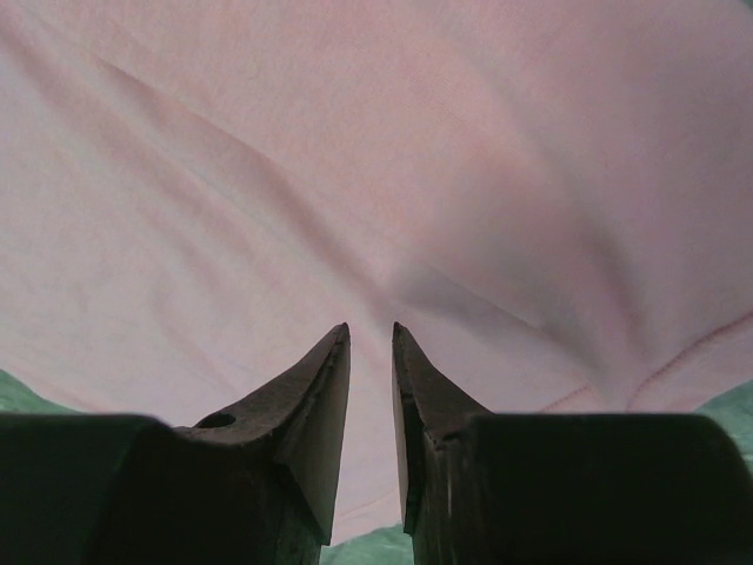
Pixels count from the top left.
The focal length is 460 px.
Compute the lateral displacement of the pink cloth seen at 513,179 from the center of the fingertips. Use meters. Probably 0.041 m to the right.
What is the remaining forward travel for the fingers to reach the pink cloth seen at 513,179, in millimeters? Roughly 25 mm ahead of the tips.
